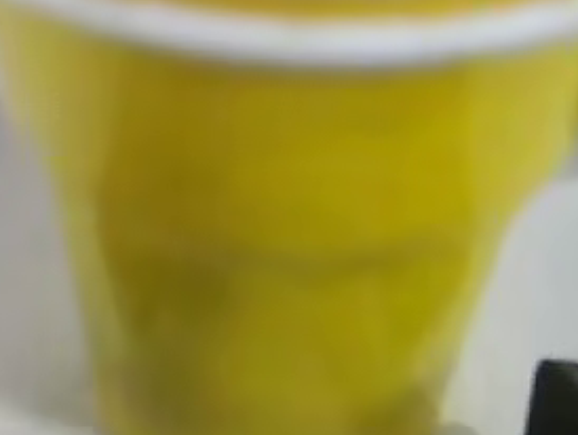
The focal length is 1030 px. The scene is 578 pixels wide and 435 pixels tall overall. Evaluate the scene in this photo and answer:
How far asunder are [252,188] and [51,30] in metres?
0.02

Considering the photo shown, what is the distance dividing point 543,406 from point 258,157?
53 mm

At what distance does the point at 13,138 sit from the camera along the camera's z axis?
174 mm

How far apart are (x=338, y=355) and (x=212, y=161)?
0.105 ft

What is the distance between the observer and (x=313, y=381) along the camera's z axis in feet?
0.35

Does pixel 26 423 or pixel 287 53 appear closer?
pixel 287 53

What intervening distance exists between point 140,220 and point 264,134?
0.058ft

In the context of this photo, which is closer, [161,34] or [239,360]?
[161,34]

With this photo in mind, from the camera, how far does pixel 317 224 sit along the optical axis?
84mm

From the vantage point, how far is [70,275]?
14.9 centimetres

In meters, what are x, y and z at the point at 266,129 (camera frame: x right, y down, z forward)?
(-0.002, -0.006, 0.076)

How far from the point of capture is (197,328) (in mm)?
99

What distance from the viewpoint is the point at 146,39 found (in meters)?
0.07

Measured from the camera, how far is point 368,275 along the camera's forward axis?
0.304ft

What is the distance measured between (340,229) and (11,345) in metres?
0.07

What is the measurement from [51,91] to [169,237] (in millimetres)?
16

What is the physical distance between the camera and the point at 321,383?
0.11 m

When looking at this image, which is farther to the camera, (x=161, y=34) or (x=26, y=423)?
(x=26, y=423)

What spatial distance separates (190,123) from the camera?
76 millimetres

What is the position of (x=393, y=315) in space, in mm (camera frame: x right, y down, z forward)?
(10, 9, 102)

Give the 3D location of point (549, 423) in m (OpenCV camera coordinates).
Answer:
(0.027, 0.021, 0.113)
